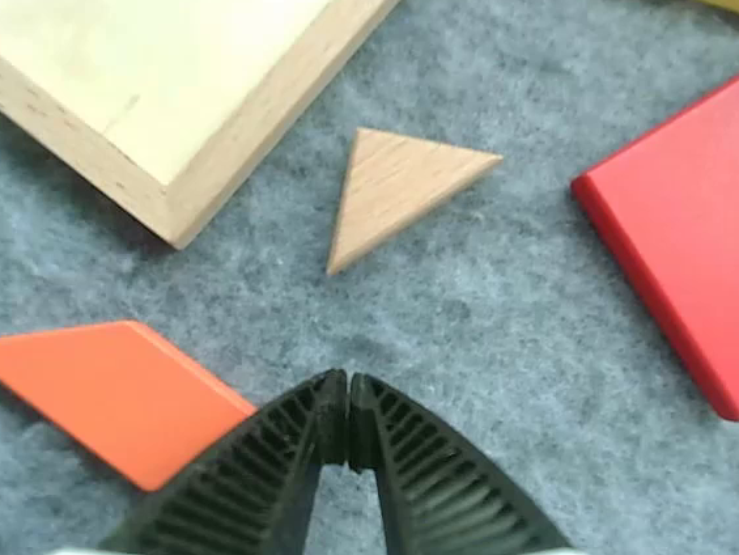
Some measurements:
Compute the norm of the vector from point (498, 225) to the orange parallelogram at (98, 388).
9.5 cm
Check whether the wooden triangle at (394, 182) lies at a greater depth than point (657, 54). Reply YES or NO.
NO
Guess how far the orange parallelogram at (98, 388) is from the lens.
12.0 cm
